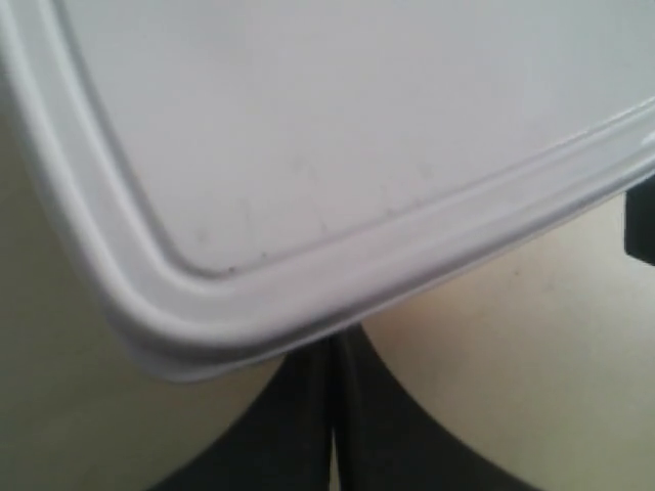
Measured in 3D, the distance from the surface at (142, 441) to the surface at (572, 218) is 15.9 cm.
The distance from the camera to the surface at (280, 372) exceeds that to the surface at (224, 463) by 2.7 cm.
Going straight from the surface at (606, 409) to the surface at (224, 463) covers 15.3 cm.
